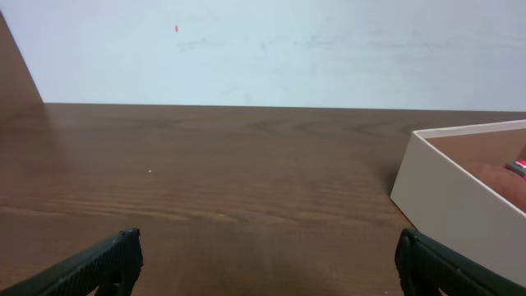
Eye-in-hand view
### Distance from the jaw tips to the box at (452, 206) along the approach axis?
135 mm.

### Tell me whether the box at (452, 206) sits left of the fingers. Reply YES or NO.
NO.

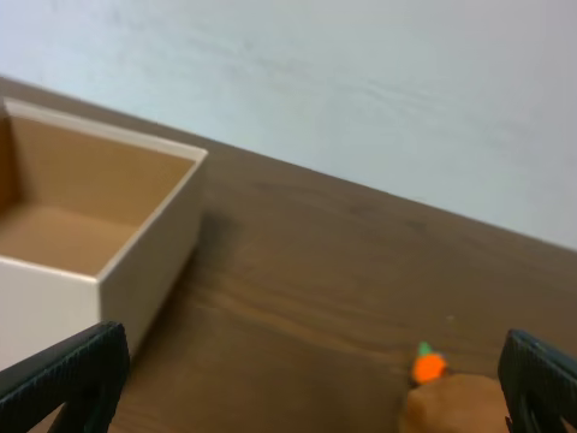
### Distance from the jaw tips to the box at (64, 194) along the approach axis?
273 mm.

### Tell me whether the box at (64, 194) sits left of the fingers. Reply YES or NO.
YES.

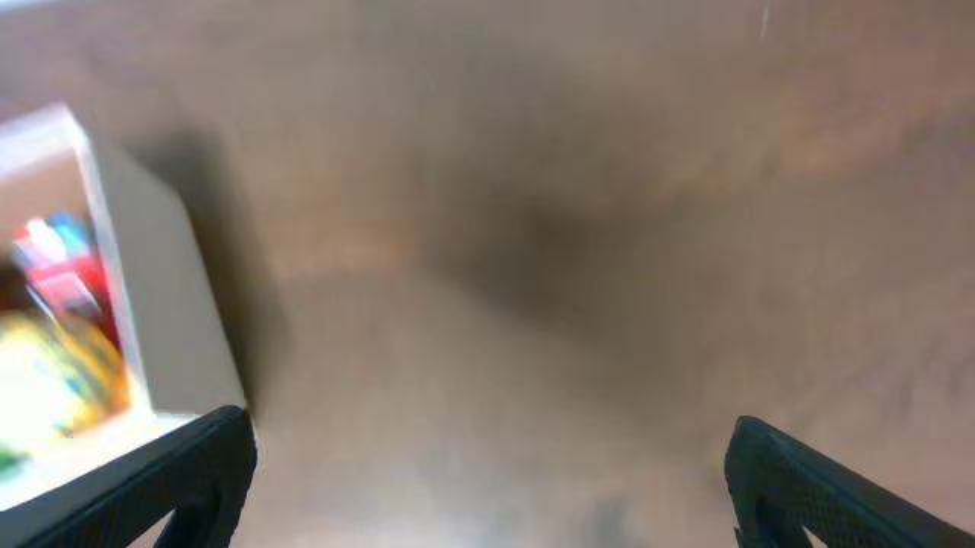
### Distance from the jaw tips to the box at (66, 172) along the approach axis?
215 mm.

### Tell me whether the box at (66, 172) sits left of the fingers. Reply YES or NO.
YES.

